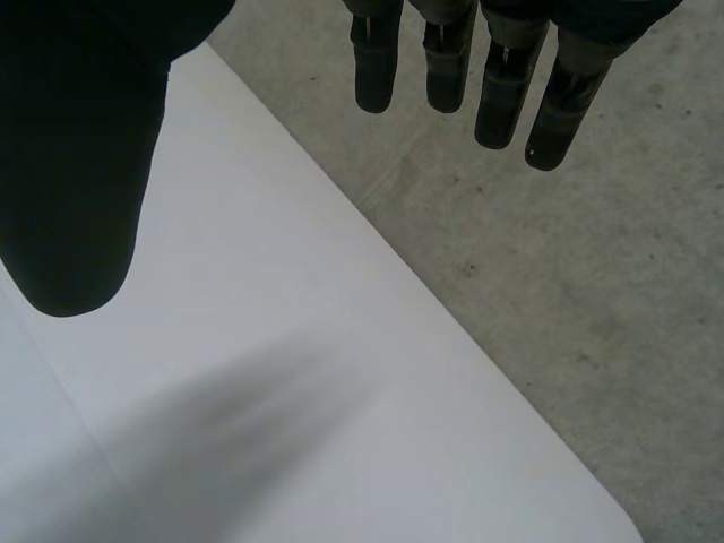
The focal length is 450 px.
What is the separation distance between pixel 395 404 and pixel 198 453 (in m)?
0.217

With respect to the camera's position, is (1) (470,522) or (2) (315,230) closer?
(1) (470,522)

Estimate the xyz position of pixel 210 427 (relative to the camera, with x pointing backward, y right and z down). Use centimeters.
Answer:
(-30.7, -10.2, 11.0)

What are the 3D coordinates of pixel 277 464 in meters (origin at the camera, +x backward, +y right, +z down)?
(-0.318, -0.057, 0.141)

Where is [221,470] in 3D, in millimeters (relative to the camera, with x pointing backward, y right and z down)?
(-289, -89, 132)

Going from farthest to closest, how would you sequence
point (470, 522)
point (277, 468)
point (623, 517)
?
point (623, 517)
point (470, 522)
point (277, 468)

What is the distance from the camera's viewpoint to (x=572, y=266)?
61.8cm

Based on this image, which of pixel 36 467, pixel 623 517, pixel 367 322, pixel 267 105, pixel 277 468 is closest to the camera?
pixel 36 467

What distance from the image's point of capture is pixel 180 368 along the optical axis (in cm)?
32.5

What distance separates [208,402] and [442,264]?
46.8 cm

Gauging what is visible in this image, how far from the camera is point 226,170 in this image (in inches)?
22.23

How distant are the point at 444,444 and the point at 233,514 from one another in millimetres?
250

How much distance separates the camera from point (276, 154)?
2.306 feet

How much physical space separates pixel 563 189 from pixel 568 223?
0.154 feet

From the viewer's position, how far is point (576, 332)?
2.060 feet

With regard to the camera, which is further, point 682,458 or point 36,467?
point 682,458

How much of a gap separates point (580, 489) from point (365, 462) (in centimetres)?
38.2

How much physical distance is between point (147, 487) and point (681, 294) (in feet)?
2.041

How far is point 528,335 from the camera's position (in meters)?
0.660

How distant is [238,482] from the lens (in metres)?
0.290

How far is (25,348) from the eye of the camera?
0.266m

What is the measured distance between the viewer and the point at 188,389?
1.040 ft
